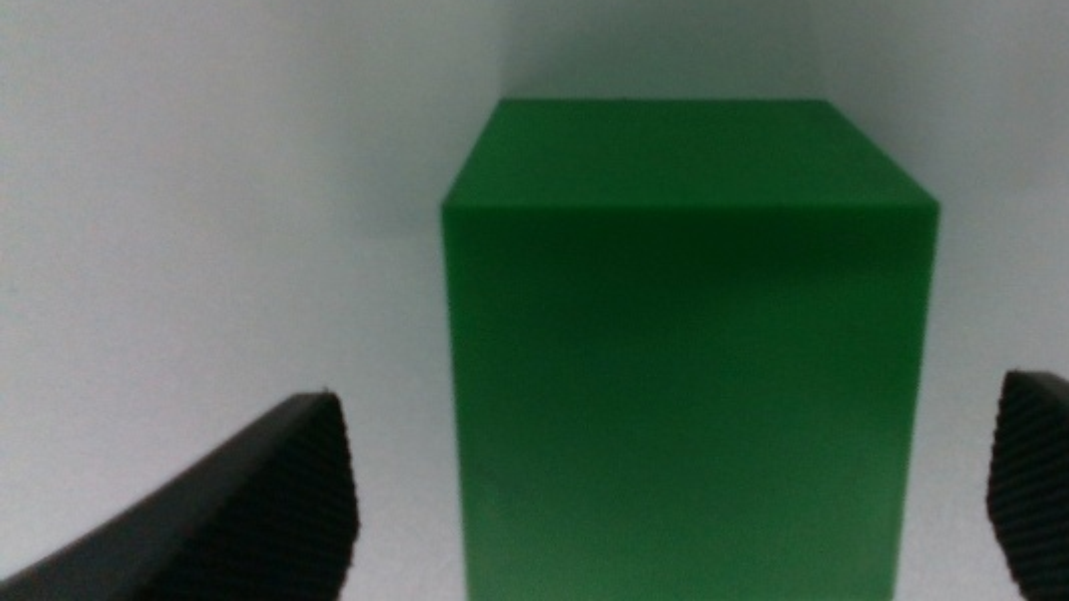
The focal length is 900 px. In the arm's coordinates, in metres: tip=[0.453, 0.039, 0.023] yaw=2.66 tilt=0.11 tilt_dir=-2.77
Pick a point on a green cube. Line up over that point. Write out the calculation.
Green cube: at (691, 381)
Going straight down, the gripper lands at: (676, 458)
Offset right in the image ≈ 0.002 m
Offset up in the image ≈ 0.011 m
Image right, in the arm's axes = (cos(yaw), sin(yaw)) = (cos(2.66), sin(2.66)) = (-0.886, 0.463)
Image up, in the arm's axes = (-sin(yaw), cos(yaw)) = (-0.463, -0.886)
Move = offset right · image right + offset up · image up = 0.002 · (-0.886, 0.463) + 0.011 · (-0.463, -0.886) = (-0.007, -0.009) m
Target = tip + move = (0.453, 0.039) + (-0.007, -0.009) = (0.446, 0.030) m
Length of the move = √((-0.007)² + (-0.009)²) = 0.011 m
Lined up to begin with (within 0.02 m)? 0.011 < 0.02, so yes
